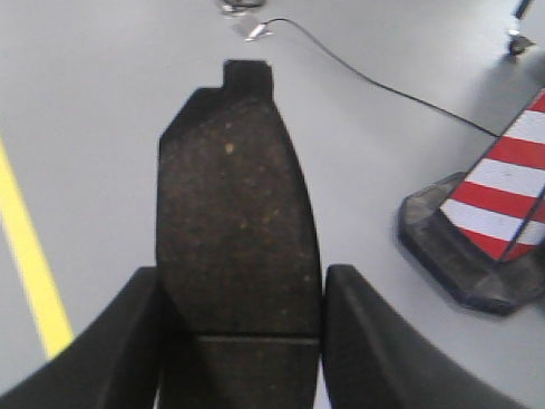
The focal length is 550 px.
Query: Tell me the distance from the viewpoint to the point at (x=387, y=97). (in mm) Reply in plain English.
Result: The distance between the lens and the point at (x=387, y=97) is 1873 mm.
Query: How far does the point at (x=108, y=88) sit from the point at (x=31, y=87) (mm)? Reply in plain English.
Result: A straight line from the point at (x=31, y=87) to the point at (x=108, y=88) would be 228 mm long.
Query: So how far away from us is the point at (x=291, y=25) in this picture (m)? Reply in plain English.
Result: From the lens, the point at (x=291, y=25) is about 2.099 m away.
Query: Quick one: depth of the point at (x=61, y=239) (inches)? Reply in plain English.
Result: Looking through the camera, the point at (x=61, y=239) is about 51.3 in away.
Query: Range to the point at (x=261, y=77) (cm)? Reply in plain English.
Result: Looking through the camera, the point at (x=261, y=77) is about 13.5 cm away.
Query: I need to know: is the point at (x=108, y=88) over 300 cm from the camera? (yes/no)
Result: no
